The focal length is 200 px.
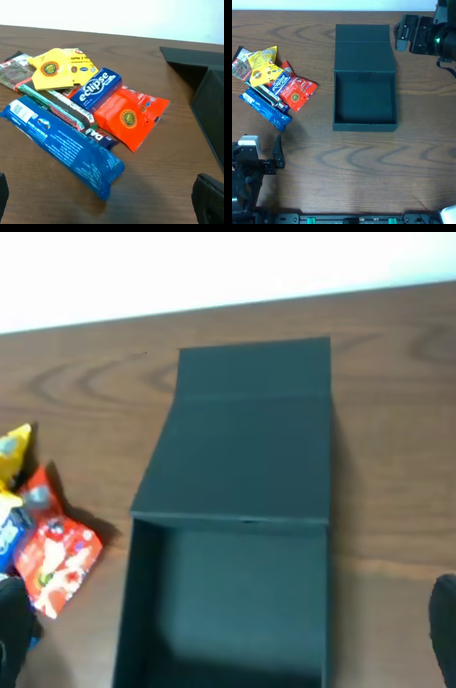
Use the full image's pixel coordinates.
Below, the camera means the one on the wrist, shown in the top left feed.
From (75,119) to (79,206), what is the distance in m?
0.106

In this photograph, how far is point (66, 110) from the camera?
27.5 centimetres

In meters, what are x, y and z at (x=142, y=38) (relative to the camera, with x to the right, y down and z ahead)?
(0.086, -0.214, 0.592)

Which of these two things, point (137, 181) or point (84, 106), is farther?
point (84, 106)

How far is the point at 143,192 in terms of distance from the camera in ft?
0.806

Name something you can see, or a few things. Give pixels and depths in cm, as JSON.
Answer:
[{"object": "blue bar", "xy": [63, 146], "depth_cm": 23.3}]

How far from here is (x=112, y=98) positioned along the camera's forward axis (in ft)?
1.017

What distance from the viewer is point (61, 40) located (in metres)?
0.518

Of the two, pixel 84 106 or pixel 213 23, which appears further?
pixel 213 23

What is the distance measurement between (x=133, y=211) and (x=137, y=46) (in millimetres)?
433

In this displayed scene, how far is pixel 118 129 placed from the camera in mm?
285

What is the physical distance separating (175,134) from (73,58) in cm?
20.0

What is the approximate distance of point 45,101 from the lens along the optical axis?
0.924 ft

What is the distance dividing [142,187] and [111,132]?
83 mm

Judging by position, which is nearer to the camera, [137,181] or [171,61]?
[137,181]

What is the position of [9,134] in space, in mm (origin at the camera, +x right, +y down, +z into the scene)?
(-145, 32, 276)

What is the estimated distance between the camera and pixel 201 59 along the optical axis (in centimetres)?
53.2

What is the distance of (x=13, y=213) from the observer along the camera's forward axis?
0.205 m
